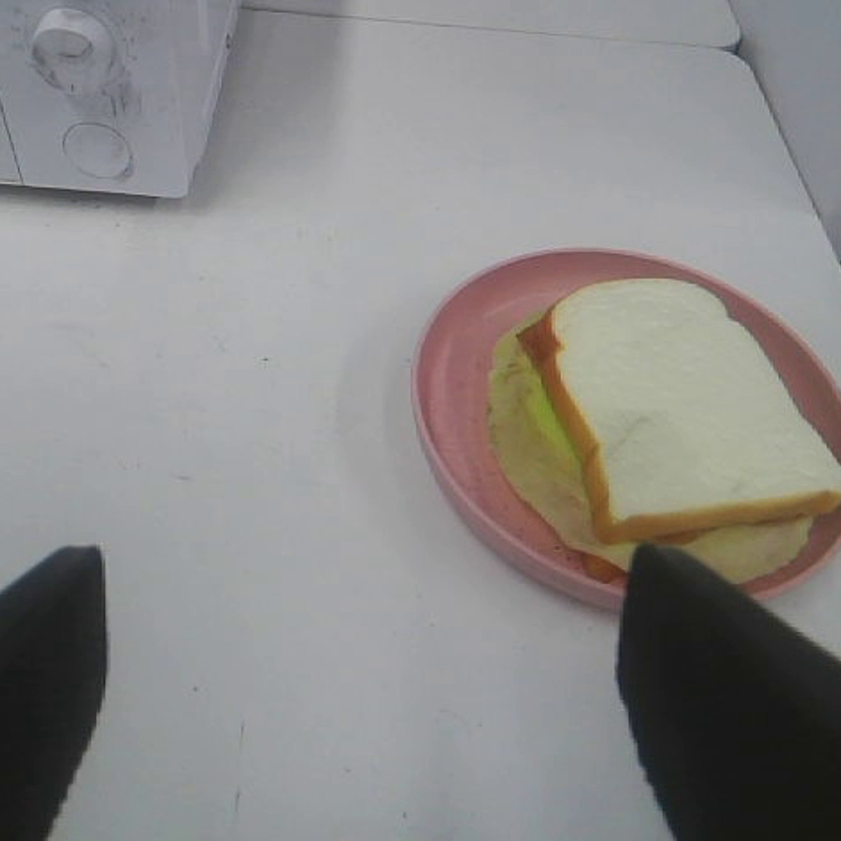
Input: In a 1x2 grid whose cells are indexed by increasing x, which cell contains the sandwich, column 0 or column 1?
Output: column 1
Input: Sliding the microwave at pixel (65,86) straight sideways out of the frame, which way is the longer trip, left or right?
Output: right
